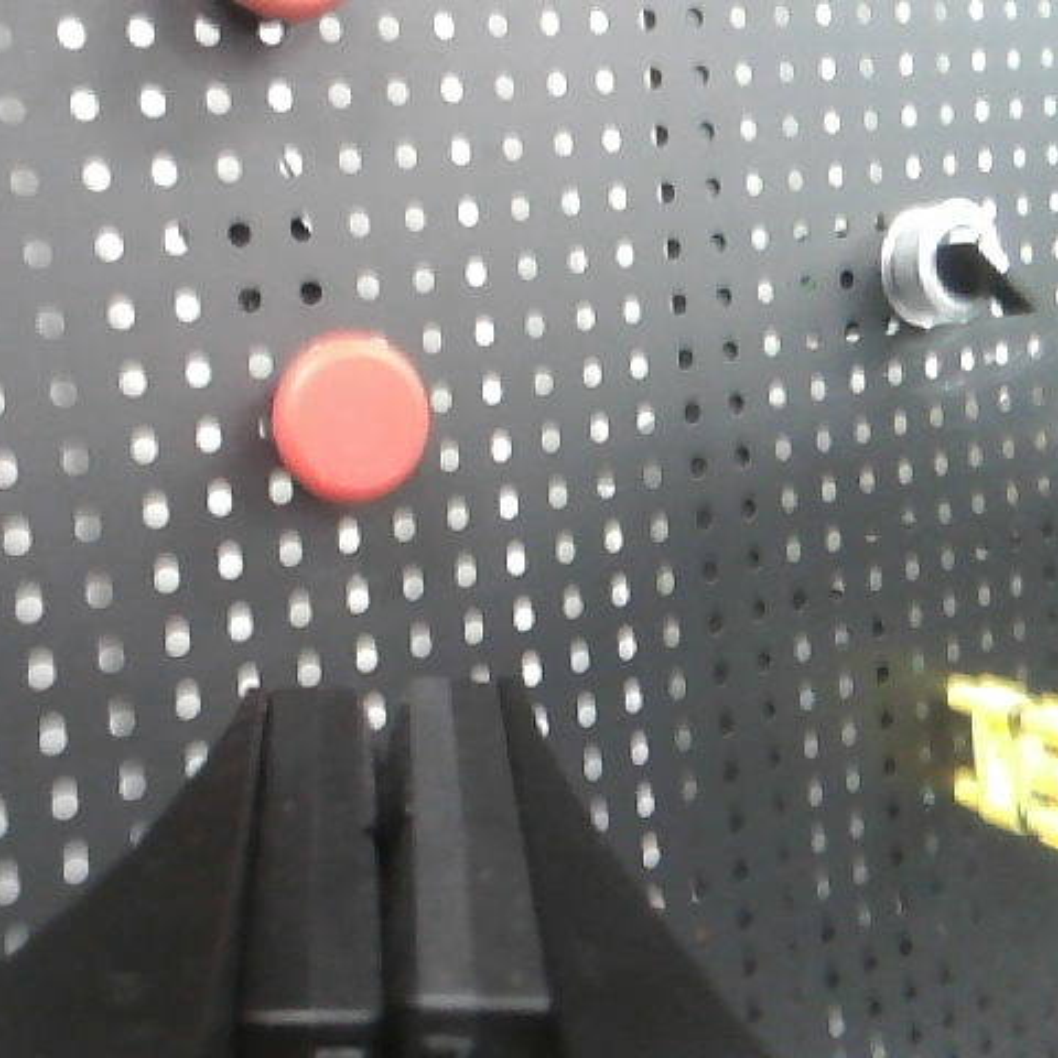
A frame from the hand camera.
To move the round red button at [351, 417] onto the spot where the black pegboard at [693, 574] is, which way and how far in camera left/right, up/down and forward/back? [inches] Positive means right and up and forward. (+3.9, -1.7, +2.6)
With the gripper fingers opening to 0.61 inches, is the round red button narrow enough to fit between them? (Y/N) N.
